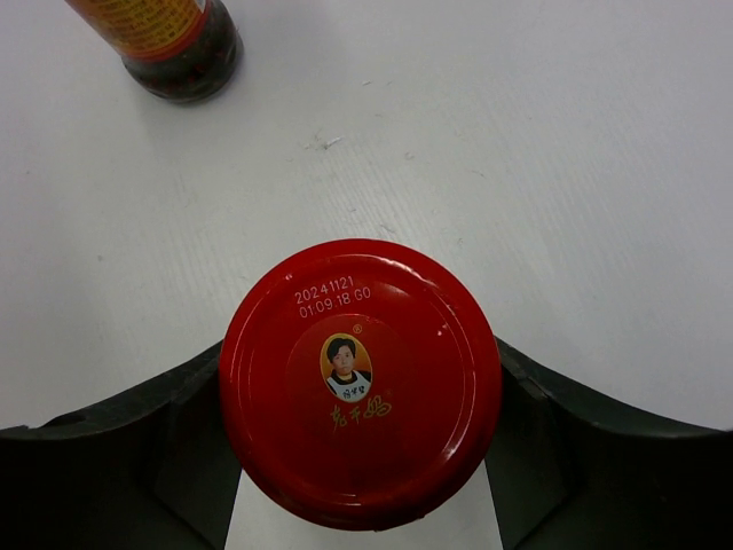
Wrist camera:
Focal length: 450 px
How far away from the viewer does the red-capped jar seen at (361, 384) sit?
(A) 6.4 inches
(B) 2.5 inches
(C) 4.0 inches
(C)
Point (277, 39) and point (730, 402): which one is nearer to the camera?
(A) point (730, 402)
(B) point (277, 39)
(A)
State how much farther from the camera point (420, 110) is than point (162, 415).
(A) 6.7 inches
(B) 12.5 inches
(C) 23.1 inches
(A)
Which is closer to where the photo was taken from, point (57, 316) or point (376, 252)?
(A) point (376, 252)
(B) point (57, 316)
(A)
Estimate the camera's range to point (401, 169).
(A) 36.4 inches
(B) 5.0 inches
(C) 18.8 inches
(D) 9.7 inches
(D)
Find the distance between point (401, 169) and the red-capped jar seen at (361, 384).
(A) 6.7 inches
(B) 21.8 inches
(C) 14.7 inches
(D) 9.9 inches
(A)
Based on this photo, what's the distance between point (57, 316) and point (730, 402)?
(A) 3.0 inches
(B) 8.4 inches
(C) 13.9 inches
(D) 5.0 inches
(C)
